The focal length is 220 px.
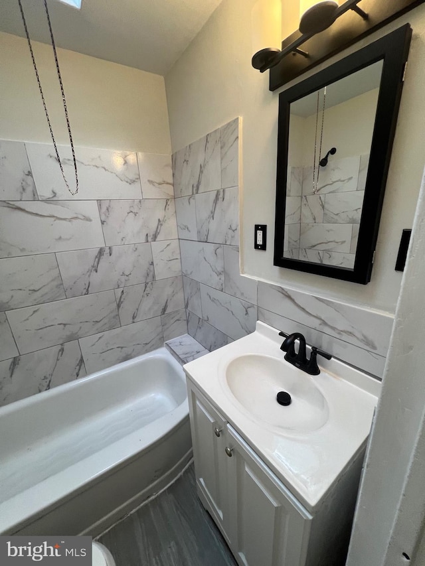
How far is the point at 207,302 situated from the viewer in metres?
1.66

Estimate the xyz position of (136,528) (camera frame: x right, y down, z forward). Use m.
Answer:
(-0.39, 1.26, 1.14)

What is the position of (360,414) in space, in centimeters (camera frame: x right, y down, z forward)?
(48, 43, 72)

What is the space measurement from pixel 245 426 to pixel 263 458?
0.09 m

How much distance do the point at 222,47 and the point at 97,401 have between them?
2.34 metres

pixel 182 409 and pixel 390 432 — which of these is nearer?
pixel 390 432

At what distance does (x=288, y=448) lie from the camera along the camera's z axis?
62 cm

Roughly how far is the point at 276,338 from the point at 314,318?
24 cm

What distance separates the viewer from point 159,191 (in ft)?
5.58

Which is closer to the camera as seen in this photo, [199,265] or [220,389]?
[220,389]

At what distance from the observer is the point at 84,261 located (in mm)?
1527

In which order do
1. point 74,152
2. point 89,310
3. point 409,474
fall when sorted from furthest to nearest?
point 89,310, point 74,152, point 409,474

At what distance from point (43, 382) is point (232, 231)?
1.65m

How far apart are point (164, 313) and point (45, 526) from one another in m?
1.29

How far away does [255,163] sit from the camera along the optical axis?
3.48 ft

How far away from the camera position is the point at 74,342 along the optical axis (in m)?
1.60

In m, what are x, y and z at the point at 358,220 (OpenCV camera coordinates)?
(0.49, -0.21, 0.75)

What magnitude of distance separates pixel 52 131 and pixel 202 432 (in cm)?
181

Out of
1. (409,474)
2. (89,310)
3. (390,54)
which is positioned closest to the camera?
(409,474)

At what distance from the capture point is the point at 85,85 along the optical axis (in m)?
1.35

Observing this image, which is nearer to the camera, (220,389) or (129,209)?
(220,389)

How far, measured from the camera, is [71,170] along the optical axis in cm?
138

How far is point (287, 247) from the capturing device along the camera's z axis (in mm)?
1000
